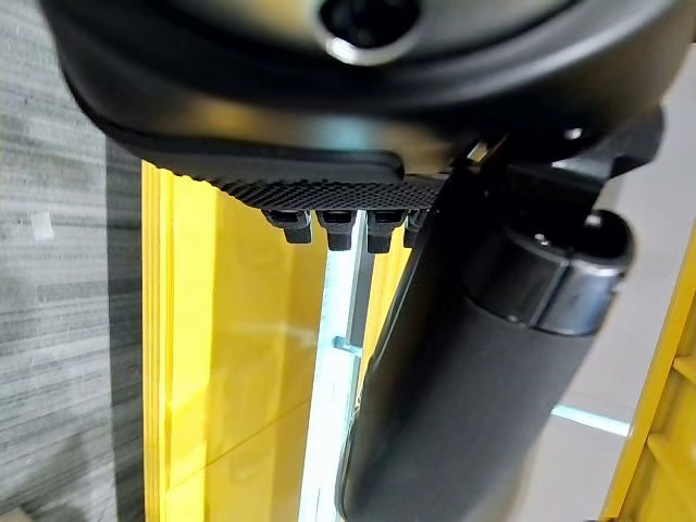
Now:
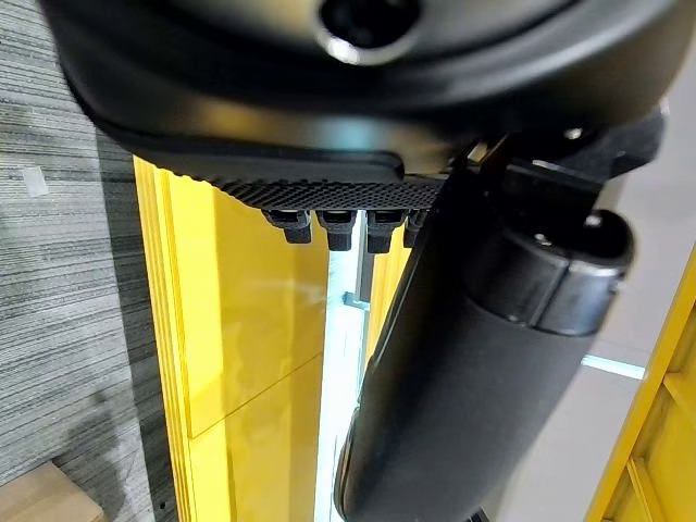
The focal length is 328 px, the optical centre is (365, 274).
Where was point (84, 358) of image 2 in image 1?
[66, 399]
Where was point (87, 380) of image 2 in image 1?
[67, 422]
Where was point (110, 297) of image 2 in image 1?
[100, 338]
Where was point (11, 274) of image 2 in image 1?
[5, 313]
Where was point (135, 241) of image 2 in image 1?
[132, 284]
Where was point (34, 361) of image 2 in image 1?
[15, 401]
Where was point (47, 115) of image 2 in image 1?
[61, 165]
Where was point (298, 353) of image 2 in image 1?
[284, 399]
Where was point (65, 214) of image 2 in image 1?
[67, 257]
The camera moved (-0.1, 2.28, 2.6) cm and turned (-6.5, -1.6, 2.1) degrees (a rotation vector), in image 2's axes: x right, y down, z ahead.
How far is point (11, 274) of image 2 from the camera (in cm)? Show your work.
Same point in image 1: (5, 313)
Lens distortion: small
Without the rotation = (5, 313) rotated by (6.5, 1.6, -2.1) degrees = (29, 287)
Parallax in x = 29 - 11 = 18 px
Pixels from centre = 29 - 365 = -336 px
Depth = (focal length * move right - pixels from centre * move ahead) / parallax = (328 * (-0.1) - (-336) * 2.6) / 18 = (-32.8 - (-873.6)) / 18 = 840.8 / 18 = 46.7 cm
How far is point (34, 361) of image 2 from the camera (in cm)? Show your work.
Same point in image 1: (15, 401)
Lens distortion: too large to triangulate
Depth ~ 51.2 cm
